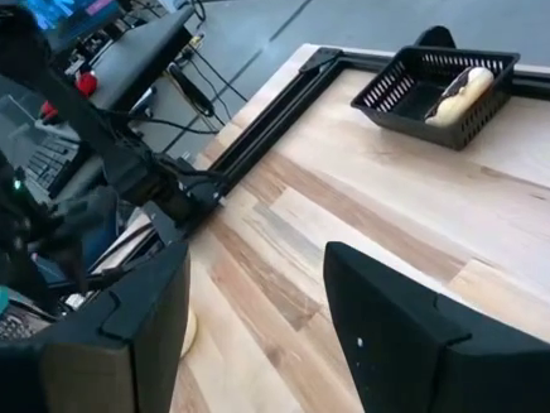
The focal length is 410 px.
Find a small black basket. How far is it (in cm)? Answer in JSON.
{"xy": [403, 92], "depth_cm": 56.4}
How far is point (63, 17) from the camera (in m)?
1.036
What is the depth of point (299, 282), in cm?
48.9
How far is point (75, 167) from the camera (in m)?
1.056
